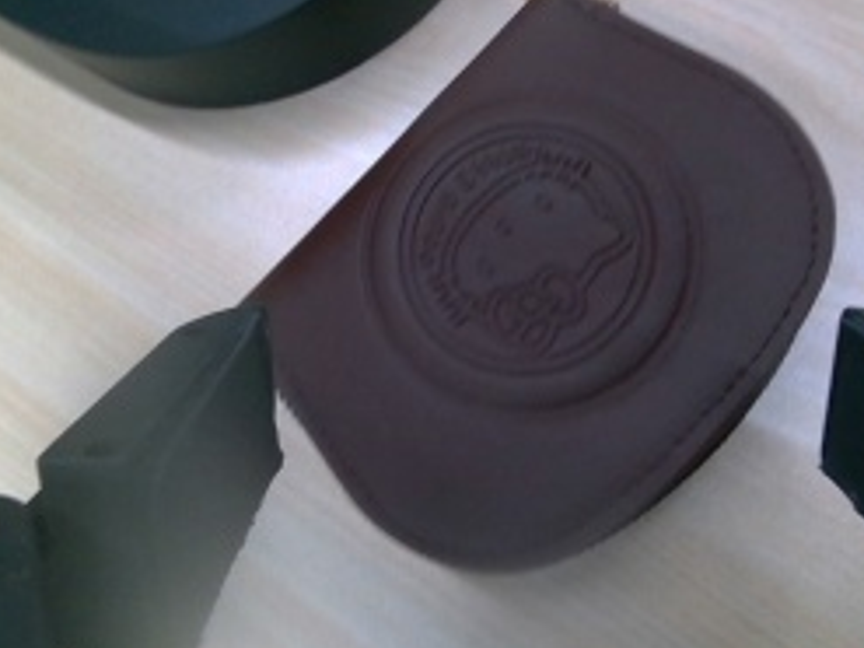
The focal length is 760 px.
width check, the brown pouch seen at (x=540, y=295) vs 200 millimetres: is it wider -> nope
